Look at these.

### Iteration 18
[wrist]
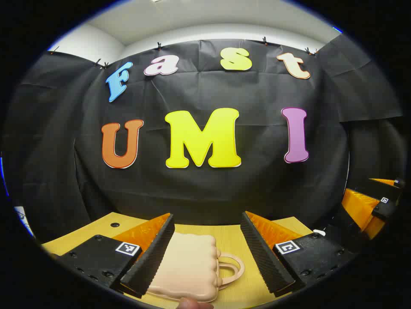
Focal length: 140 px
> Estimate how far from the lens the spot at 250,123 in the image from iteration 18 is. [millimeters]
597 mm
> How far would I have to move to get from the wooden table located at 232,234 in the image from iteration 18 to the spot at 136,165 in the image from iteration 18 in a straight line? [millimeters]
581 mm

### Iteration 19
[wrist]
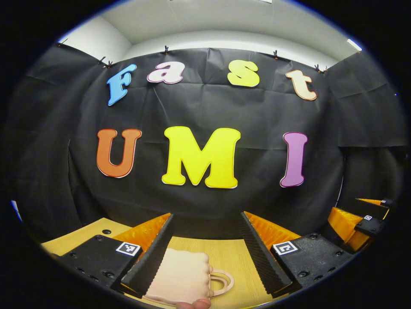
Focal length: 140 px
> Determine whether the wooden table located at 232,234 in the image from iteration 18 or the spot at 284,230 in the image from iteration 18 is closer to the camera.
The spot at 284,230 in the image from iteration 18
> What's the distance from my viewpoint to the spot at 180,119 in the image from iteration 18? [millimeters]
606 mm
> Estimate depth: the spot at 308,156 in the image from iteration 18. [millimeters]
579 mm
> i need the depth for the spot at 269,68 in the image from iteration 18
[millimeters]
596 mm
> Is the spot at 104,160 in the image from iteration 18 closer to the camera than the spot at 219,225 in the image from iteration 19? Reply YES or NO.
NO
